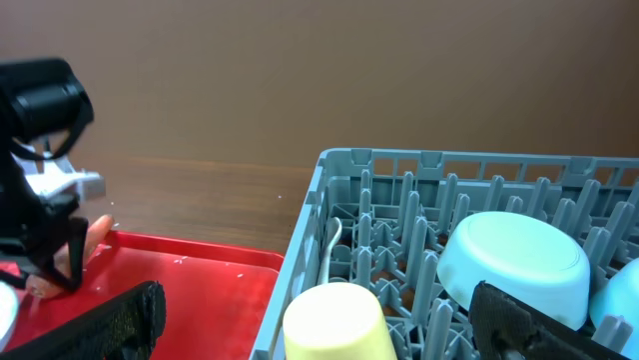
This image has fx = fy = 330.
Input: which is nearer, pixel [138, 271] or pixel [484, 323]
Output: pixel [484, 323]
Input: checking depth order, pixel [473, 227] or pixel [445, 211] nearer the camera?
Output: pixel [473, 227]
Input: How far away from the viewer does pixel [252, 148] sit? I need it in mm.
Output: 659 mm
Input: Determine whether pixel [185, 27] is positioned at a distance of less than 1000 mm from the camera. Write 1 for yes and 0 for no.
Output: 1
